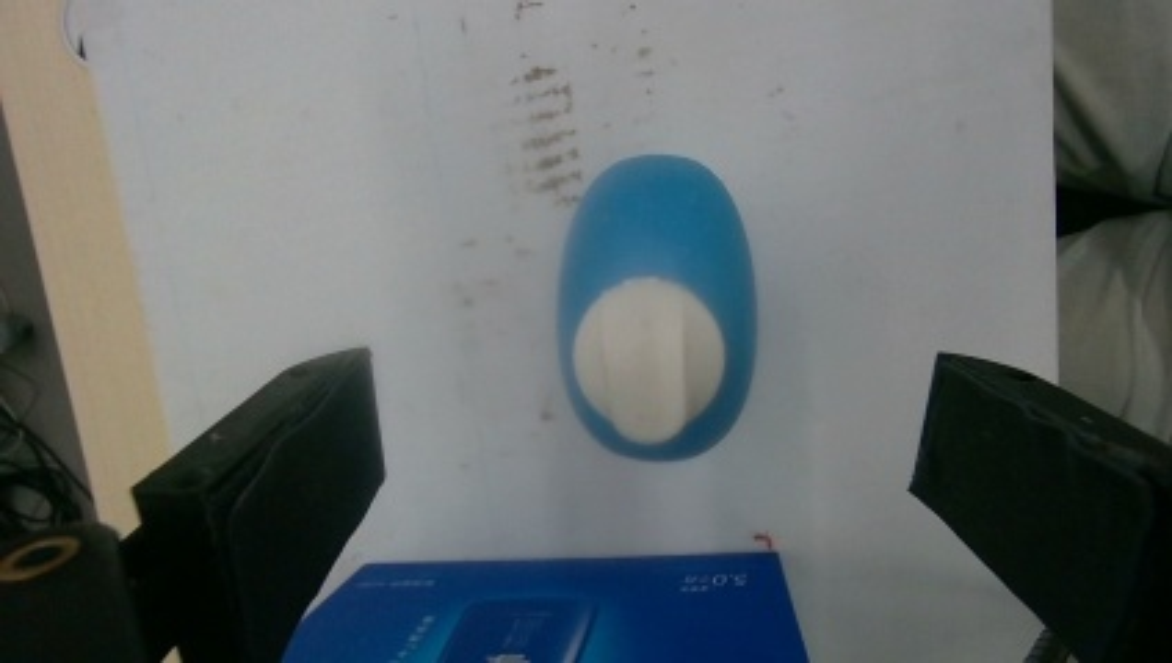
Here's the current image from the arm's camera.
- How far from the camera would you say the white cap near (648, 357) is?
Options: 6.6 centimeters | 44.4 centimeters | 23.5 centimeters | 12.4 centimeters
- 12.4 centimeters
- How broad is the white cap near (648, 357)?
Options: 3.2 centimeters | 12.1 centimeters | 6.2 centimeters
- 3.2 centimeters
